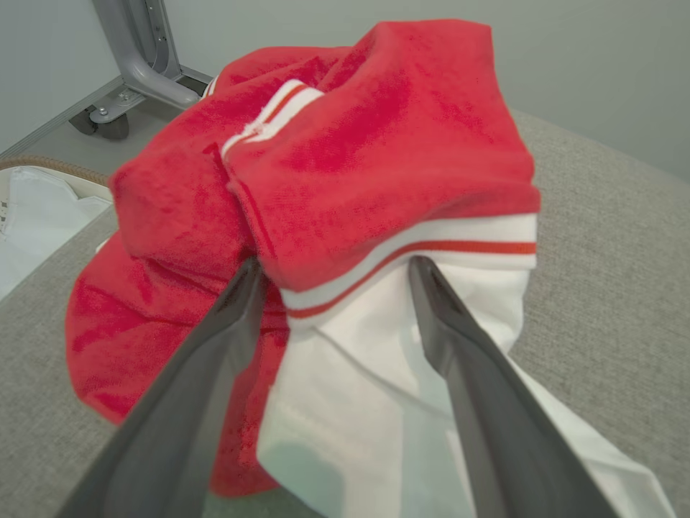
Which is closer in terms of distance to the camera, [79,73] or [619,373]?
[619,373]

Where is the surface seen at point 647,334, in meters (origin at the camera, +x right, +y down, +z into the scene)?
(0.118, 0.030, 0.138)

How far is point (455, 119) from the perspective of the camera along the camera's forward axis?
0.371 ft

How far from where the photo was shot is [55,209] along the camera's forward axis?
440 millimetres

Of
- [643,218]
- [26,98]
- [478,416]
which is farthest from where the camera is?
[26,98]

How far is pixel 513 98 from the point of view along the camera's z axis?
461 mm

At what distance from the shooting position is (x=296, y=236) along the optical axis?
0.246ft

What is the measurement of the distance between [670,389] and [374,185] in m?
0.134

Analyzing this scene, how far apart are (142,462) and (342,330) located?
55 mm

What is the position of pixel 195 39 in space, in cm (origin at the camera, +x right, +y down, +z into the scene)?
(-26.9, -39.8, 59.9)

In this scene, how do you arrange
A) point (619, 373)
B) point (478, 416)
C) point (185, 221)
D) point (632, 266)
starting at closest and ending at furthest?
1. point (478, 416)
2. point (185, 221)
3. point (619, 373)
4. point (632, 266)

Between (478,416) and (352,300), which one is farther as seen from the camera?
(352,300)

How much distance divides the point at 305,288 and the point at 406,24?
0.121 m

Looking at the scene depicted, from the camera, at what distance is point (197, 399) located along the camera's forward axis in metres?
0.064

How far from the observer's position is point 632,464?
0.101 metres

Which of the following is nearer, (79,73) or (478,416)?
(478,416)

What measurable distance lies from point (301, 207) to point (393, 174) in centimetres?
2.7

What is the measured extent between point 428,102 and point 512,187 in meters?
0.042

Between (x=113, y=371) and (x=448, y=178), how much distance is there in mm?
116

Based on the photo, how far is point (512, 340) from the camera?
0.376 feet

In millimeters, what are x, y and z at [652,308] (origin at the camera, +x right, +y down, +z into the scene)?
(126, 20, 146)

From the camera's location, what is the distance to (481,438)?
63 millimetres

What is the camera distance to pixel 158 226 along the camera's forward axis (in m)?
0.097
